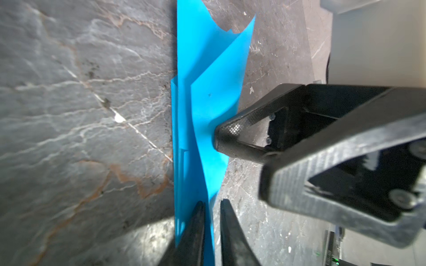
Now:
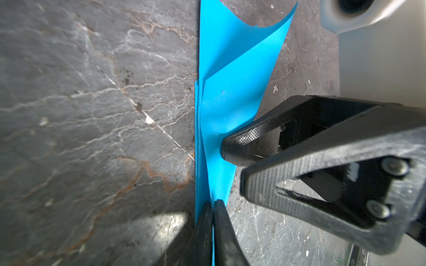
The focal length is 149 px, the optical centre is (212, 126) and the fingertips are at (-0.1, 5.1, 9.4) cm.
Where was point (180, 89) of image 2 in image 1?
[155, 86]
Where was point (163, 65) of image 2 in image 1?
[134, 59]
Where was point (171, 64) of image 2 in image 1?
[144, 59]
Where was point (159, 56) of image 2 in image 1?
[130, 50]
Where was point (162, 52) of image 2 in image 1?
[133, 46]
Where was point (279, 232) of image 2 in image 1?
[262, 231]
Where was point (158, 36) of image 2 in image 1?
[129, 29]
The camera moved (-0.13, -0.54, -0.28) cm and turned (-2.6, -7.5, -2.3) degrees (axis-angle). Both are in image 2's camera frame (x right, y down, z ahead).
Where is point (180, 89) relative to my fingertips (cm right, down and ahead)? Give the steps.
In image 1: (155, 86)
Lens distortion: small
Without the rotation = (155, 86) rotated by (2.6, 7.5, 2.3) degrees = (178, 79)
Shift in y = 79 - 89 = -10 px
Pixels from centre = 79 - 126 = -47 px
Depth = (focal length · move down - pixels from centre · move ahead) / shift = (149 · (-0.54) - (-47) · (-0.28)) / (-10) = (-80.46 - 13.16) / (-10) = -93.62 / (-10) = 9.4 cm
Right of the camera = (x - centre x) · depth / focal length = (180 - 212) · 9.4 / 149 = -2.0 cm
Down from the camera = (y - centre y) · depth / focal length = (89 - 126) · 9.4 / 149 = -2.3 cm
Offset = (right, down, depth) - fingertips = (-2.0, -2.3, 9.4) - (-0.1, 5.1, 9.4) = (-1.9, -7.4, 0.0) cm
Between the fingers? no
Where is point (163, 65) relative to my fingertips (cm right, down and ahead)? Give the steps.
In image 1: (134, 59)
Lens distortion: small
Without the rotation = (134, 59) rotated by (2.6, 7.5, 2.3) degrees = (159, 52)
Shift in y = 52 - 65 = -13 px
Pixels from centre = 52 - 126 = -74 px
Depth = (focal length · move down - pixels from centre · move ahead) / shift = (149 · (-0.54) - (-74) · (-0.28)) / (-13) = (-80.46 - 20.72) / (-13) = -101.18 / (-13) = 7.8 cm
Right of the camera ≈ -2.6 cm
Down from the camera ≈ -3.0 cm
Offset = (right, down, depth) - fingertips = (-2.6, -3.0, 7.8) - (-0.1, 5.1, 9.4) = (-2.5, -8.1, -1.6) cm
Between the fingers? no
